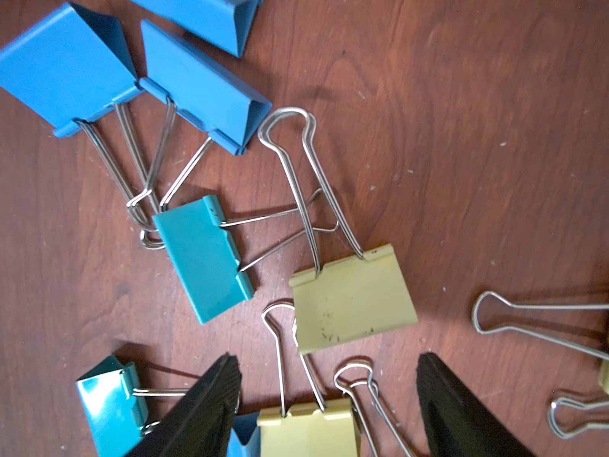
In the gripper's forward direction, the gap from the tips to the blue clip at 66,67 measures fifty-seven millimetres.
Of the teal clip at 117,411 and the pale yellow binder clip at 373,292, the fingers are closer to the pale yellow binder clip.
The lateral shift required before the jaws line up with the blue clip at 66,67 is one hundred nine millimetres to the left.
